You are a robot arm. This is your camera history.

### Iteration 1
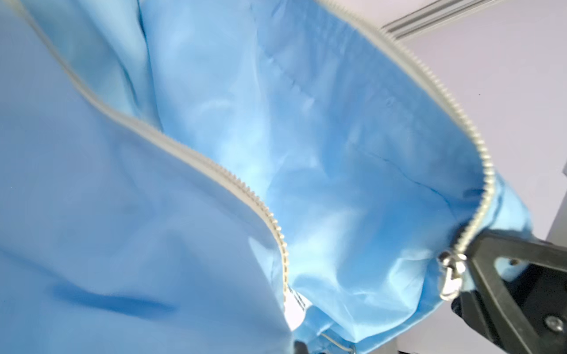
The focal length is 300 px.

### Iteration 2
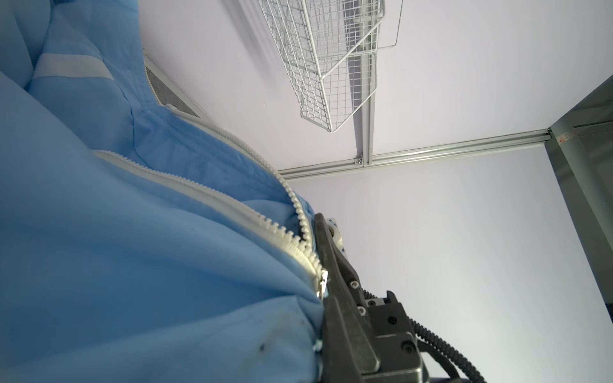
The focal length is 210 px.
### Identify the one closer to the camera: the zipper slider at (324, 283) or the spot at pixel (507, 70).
The zipper slider at (324, 283)

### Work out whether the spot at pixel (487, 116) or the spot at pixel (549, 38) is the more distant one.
The spot at pixel (487, 116)

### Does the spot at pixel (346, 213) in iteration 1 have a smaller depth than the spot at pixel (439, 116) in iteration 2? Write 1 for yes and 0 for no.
1

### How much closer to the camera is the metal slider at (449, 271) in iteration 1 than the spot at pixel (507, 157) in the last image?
540 mm

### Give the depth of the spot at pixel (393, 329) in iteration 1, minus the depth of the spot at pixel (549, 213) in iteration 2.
-400 mm

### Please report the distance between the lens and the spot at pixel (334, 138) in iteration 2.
About 665 mm

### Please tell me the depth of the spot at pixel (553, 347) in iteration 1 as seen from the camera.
About 137 mm

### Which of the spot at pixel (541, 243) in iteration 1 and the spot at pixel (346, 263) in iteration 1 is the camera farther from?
The spot at pixel (346, 263) in iteration 1

